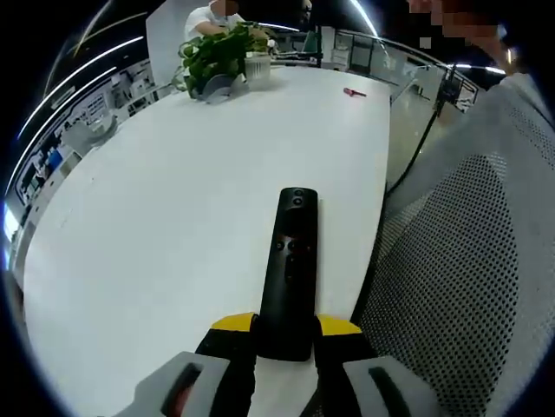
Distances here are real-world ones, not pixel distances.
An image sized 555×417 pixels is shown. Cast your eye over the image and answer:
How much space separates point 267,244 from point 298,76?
92.0cm

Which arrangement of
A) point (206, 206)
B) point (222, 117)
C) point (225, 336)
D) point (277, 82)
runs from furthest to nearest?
1. point (277, 82)
2. point (222, 117)
3. point (206, 206)
4. point (225, 336)

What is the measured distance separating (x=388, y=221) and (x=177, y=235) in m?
0.221

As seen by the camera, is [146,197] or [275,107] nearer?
[146,197]

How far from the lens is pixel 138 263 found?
0.472 ft

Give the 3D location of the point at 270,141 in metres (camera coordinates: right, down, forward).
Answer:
(-0.025, -0.128, 0.265)

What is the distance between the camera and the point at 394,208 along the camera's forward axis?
0.590 feet

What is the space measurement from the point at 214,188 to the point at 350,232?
0.160 m

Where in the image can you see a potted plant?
[217,52]

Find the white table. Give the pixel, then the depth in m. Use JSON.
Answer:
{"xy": [173, 217], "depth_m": 0.179}

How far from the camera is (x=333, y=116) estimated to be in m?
0.334

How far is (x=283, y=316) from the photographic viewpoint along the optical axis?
0.107 m

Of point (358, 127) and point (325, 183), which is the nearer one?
point (325, 183)

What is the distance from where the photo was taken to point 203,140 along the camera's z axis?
0.916 feet

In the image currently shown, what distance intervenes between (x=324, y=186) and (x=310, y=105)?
0.298 meters

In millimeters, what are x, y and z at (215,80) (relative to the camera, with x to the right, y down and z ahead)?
(-204, -406, 374)

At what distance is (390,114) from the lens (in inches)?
15.75

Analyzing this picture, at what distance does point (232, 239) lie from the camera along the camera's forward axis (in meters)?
0.163

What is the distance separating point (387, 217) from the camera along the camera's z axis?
7.05 inches
